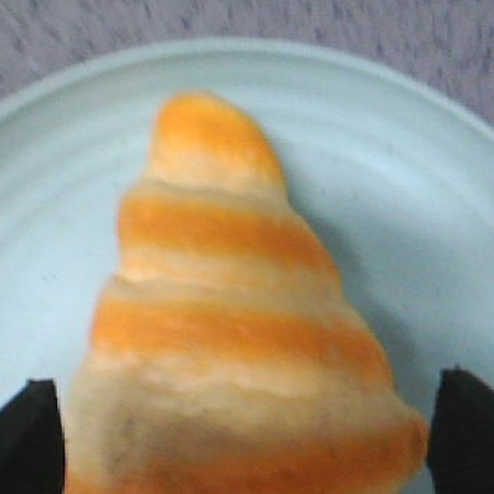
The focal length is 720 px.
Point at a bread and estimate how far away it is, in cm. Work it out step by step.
Pixel: (231, 382)
Edges: (88, 347), (381, 347)
Size in the image = 381 − 88 = 293 px
True size ≈ 6.4 cm
Depth = focal length × true size / size in the image = 720 × 6.4 / 293 = 15.7 cm
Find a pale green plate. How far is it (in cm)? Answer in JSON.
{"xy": [488, 234], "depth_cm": 19.6}
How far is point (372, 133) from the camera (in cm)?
19.7
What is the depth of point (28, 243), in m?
0.185
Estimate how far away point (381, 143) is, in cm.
19.8
